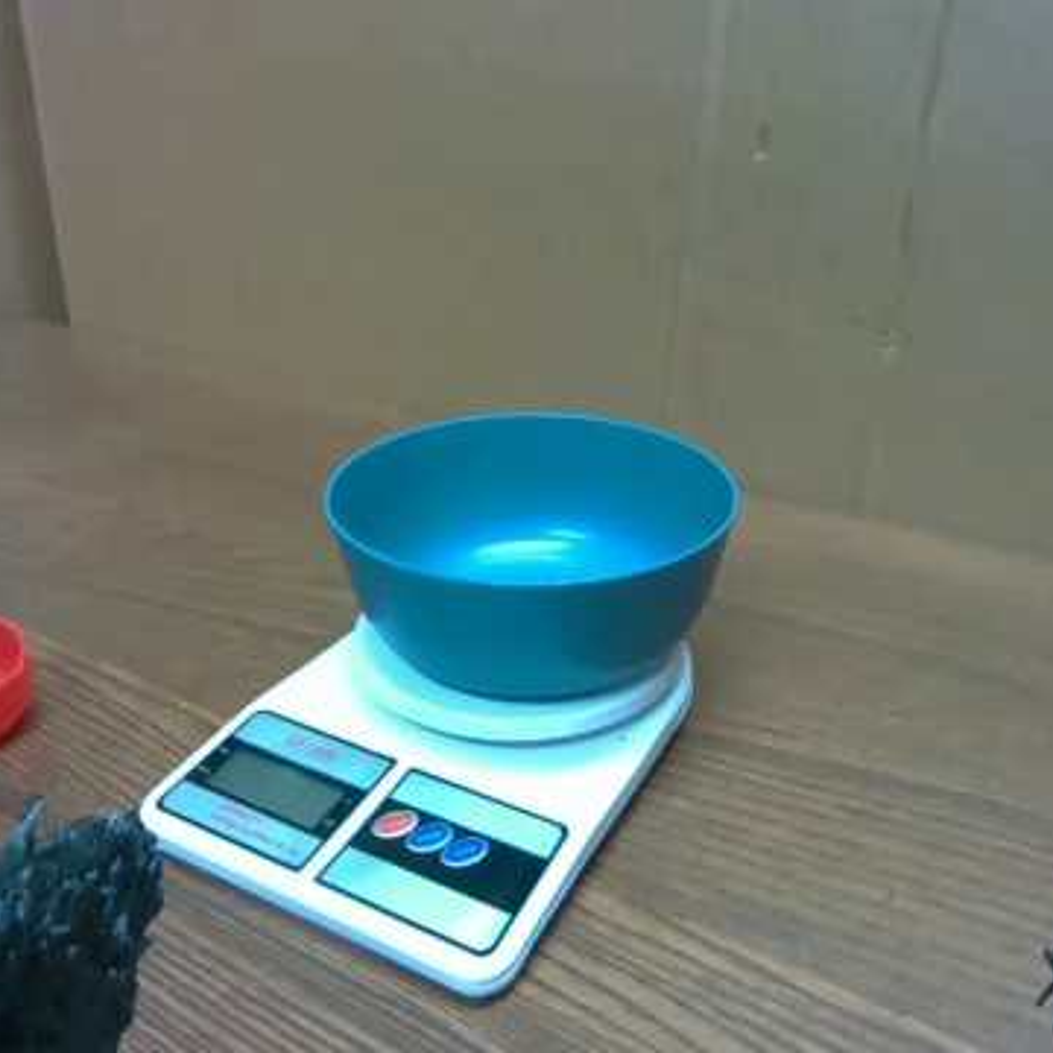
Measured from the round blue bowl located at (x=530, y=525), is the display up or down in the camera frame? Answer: Down
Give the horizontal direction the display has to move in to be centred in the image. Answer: Right
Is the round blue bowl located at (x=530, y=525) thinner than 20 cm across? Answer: Yes
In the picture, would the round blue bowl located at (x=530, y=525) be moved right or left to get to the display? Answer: Left
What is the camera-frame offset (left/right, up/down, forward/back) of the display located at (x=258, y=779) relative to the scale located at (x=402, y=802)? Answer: Left by 5.4 cm, up by 0.6 cm, forward by 0.8 cm
